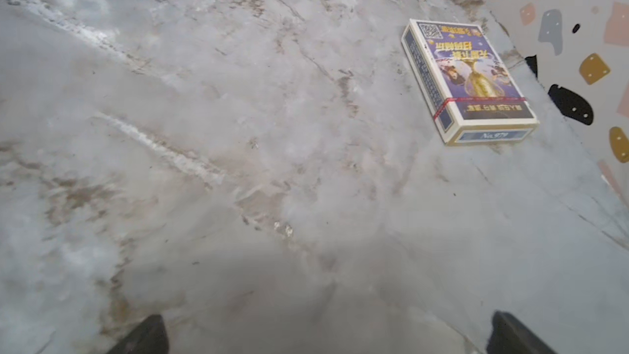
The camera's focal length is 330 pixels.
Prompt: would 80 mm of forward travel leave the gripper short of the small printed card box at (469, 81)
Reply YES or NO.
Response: YES

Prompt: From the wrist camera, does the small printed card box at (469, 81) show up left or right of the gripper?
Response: right

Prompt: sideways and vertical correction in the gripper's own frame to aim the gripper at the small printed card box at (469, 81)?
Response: right 87 mm, then up 25 mm

